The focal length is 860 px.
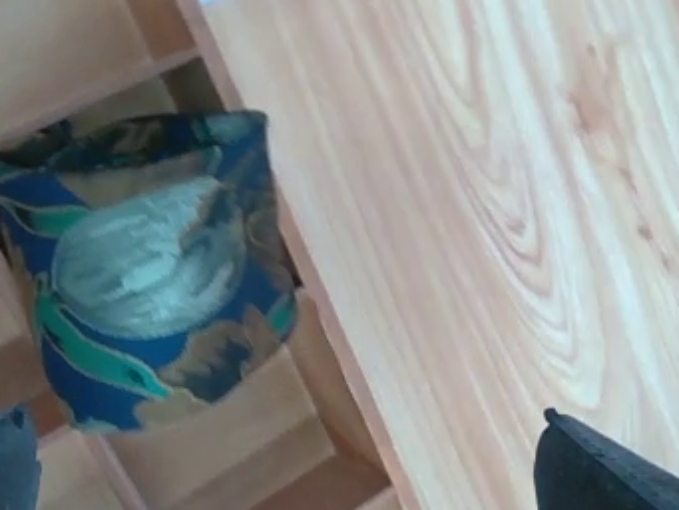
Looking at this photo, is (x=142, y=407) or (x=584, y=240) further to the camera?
(x=584, y=240)

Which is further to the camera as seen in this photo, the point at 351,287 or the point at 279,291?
the point at 351,287

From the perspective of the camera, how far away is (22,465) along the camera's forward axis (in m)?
0.135

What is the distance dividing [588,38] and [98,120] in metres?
0.235

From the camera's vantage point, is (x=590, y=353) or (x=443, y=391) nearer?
(x=443, y=391)

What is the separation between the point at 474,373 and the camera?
388 millimetres

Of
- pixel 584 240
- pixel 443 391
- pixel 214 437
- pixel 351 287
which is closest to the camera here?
pixel 214 437

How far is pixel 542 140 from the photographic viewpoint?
1.303 feet

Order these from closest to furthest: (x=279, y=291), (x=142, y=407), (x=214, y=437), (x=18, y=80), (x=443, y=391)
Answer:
(x=142, y=407) → (x=279, y=291) → (x=18, y=80) → (x=214, y=437) → (x=443, y=391)

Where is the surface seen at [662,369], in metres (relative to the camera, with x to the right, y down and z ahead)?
(0.163, 0.059, 0.443)

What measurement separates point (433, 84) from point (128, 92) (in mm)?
136

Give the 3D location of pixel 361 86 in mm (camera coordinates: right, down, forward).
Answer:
(8, -67, 352)

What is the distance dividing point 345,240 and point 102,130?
0.115m

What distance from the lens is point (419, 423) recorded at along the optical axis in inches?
14.77

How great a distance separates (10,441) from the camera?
0.128 metres

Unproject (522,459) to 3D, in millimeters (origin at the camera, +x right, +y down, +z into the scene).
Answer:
(86, 97, 404)

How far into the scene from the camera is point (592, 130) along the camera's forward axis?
1.347ft

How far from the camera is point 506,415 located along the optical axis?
1.305ft

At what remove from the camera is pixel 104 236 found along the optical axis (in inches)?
8.28

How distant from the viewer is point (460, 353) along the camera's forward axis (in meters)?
0.383

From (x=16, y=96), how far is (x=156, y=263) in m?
0.109

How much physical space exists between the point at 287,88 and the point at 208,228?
12.6 centimetres

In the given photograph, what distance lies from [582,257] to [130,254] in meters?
0.259
